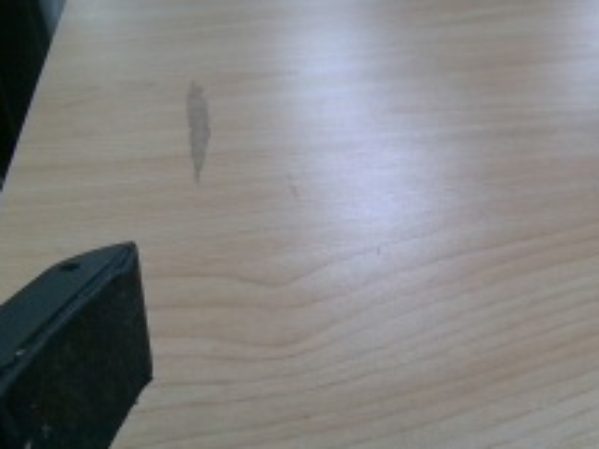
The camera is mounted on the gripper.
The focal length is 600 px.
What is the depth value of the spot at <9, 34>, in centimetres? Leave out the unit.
129
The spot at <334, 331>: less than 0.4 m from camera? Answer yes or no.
Yes
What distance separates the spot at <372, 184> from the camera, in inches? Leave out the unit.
9
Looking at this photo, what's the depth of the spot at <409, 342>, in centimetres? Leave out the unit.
17
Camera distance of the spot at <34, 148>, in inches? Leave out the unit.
10
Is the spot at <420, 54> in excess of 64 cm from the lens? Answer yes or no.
No
